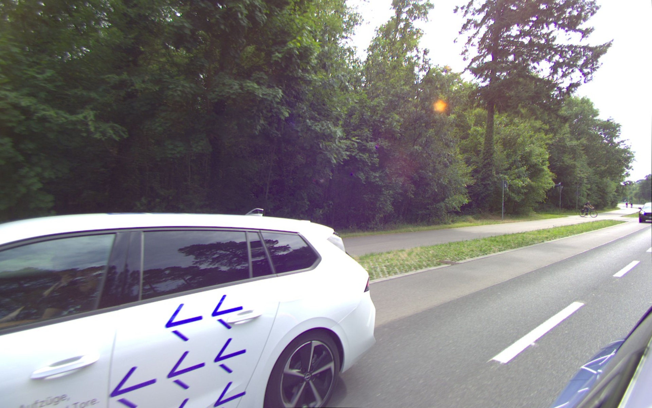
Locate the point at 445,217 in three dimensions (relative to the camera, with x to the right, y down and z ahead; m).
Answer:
(9.00, 1.23, 24.53)

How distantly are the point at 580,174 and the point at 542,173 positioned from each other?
16.7 meters

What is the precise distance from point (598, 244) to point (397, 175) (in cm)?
830

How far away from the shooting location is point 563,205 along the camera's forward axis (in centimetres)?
4835

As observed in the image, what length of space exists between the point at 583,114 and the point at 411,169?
5687 cm

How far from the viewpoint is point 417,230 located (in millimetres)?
16360

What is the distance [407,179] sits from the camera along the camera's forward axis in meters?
19.4

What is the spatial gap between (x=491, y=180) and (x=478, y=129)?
8905 millimetres

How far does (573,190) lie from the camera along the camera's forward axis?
1827 inches

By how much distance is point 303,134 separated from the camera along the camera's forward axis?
1172cm

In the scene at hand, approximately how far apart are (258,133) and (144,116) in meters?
4.03

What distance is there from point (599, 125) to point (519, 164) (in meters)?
37.6

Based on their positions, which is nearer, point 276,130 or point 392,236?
point 276,130

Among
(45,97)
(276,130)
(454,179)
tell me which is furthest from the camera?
(454,179)

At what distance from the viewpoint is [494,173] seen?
28.0 metres

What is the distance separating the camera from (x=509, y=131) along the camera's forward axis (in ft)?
108

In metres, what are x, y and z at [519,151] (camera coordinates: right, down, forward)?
(20.19, -4.78, 34.37)

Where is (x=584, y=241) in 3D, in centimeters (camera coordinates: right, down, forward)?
(1044, 159, 1340)

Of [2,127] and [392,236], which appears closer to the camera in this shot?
[2,127]

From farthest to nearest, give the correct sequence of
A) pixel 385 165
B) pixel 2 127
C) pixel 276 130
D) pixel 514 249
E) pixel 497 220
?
pixel 497 220 > pixel 385 165 > pixel 276 130 > pixel 514 249 > pixel 2 127

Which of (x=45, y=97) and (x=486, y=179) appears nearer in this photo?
(x=45, y=97)

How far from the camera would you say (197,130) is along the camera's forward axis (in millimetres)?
10373

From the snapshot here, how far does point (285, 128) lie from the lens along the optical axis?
11814mm
